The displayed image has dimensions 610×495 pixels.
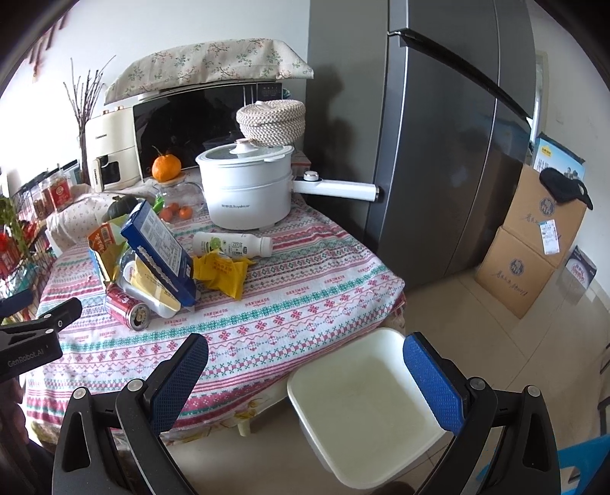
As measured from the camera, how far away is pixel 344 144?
0.63 meters

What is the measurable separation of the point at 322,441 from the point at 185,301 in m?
0.28

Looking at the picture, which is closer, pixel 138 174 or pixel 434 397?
pixel 434 397

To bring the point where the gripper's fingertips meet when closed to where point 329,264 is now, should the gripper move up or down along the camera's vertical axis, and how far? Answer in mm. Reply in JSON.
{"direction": "up", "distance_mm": 43}

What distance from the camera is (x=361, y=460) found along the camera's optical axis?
0.31m

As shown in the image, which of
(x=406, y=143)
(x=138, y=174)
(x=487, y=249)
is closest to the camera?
(x=406, y=143)

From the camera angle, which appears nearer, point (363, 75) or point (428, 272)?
point (363, 75)

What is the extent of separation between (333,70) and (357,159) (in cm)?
34.0

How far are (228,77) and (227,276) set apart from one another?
53.6 centimetres

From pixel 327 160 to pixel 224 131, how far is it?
36.8 cm

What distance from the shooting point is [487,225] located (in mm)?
778

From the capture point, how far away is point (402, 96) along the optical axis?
0.36 meters

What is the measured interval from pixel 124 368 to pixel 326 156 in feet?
2.71

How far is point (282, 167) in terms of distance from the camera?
1.568ft

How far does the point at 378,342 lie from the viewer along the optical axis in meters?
0.40

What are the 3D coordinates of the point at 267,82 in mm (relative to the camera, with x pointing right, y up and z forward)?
(-112, 525, 506)

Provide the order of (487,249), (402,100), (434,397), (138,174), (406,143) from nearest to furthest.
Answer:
(434,397), (402,100), (406,143), (138,174), (487,249)

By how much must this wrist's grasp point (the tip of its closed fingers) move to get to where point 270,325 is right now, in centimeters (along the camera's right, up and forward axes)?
(-5.5, -5.0, 21.0)

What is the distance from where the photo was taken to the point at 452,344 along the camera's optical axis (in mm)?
655

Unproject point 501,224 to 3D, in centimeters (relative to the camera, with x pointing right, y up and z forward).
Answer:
(94.4, 21.3, 83.4)

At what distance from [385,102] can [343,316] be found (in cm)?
47.3

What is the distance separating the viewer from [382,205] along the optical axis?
540 mm

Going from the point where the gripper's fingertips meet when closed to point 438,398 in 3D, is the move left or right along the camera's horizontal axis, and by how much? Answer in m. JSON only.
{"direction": "right", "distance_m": 0.049}

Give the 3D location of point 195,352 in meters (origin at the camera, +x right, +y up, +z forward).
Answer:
(-0.050, -0.038, 0.092)

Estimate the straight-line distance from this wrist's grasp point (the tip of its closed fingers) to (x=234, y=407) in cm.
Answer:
23.4

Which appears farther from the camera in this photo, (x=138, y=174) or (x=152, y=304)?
(x=138, y=174)

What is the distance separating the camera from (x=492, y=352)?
0.61 meters
